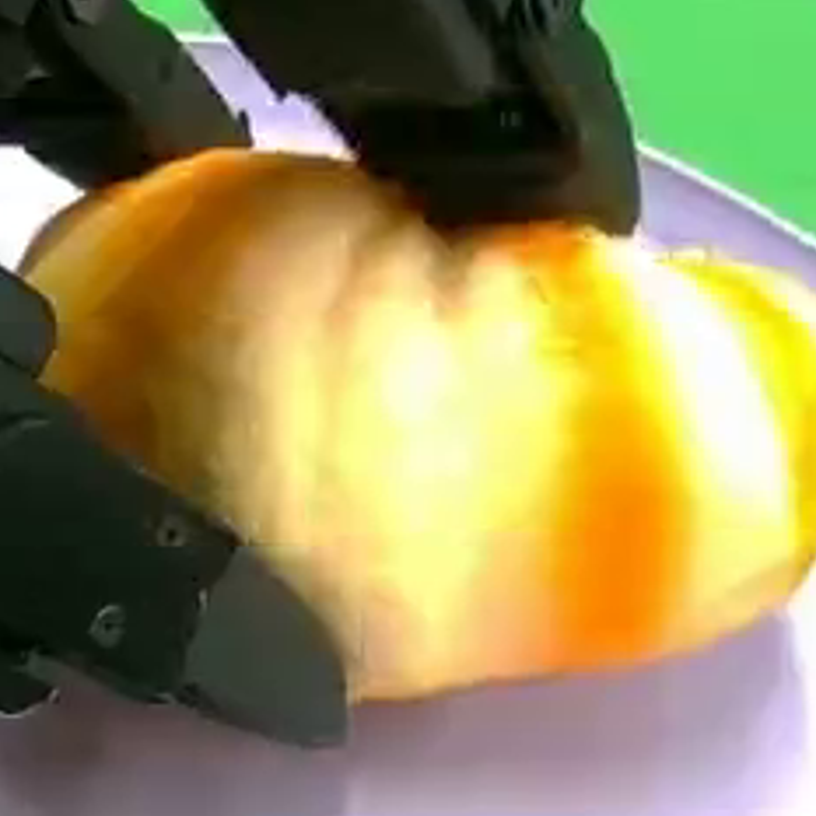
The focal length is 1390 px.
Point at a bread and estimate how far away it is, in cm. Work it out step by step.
Location: (527, 453)
Edge pixels: (358, 698), (477, 233)
Span in the image = sqrt((477 - 358)^2 + (698 - 233)^2) = 480 px
Physical span ≈ 4.7 cm
Depth = focal length * physical span / span in the image = 1390 * 4.7 / 480 = 13.6 cm
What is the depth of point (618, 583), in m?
0.14
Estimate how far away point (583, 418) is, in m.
0.13
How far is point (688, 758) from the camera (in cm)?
16.6
